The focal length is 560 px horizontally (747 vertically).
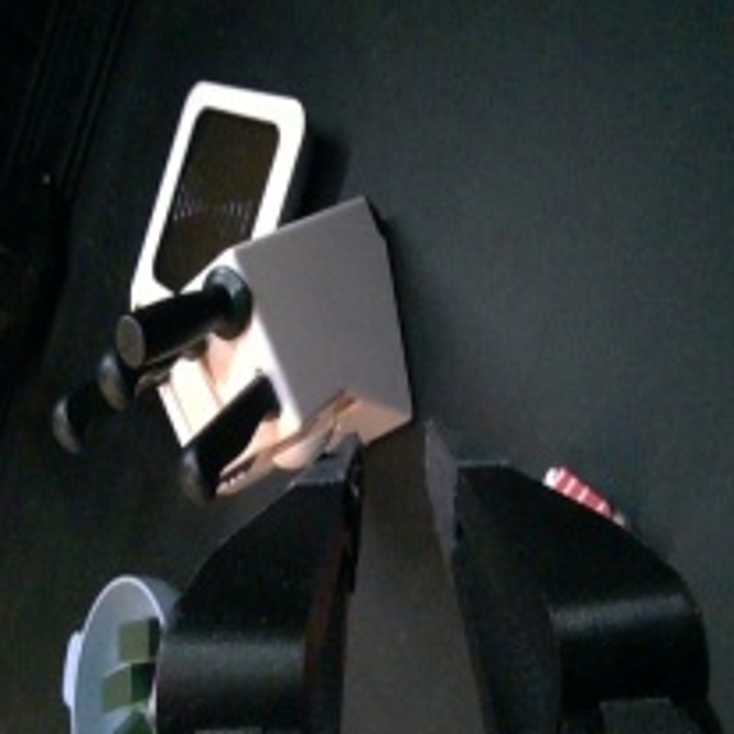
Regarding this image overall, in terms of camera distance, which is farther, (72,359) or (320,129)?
(72,359)

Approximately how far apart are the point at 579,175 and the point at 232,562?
0.259 metres

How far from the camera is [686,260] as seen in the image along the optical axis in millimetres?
250

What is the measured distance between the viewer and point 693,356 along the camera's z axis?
0.241 meters

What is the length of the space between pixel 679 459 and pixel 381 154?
0.226 m

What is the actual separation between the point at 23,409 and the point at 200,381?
0.523 m

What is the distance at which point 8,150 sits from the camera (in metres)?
0.677

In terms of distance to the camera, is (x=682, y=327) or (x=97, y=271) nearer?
(x=682, y=327)

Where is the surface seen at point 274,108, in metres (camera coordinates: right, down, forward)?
(-0.060, -0.126, 0.364)

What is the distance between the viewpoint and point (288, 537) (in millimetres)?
92

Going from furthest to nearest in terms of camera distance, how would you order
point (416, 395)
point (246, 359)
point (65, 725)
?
point (65, 725), point (416, 395), point (246, 359)

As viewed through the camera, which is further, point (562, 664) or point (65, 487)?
point (65, 487)

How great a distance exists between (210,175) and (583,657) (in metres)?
0.386

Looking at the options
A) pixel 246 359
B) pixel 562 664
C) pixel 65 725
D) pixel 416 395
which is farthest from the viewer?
pixel 65 725

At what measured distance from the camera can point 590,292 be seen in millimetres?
276

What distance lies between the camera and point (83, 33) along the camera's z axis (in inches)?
25.07

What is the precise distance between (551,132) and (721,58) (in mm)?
78

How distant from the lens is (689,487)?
0.762 feet

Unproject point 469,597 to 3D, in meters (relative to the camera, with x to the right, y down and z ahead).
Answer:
(0.022, 0.037, 0.117)

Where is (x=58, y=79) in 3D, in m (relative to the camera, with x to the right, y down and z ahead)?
(-0.366, -0.255, 0.661)

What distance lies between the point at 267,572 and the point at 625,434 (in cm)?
21.6

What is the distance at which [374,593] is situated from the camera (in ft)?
1.059

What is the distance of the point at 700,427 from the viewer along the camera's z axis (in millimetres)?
234
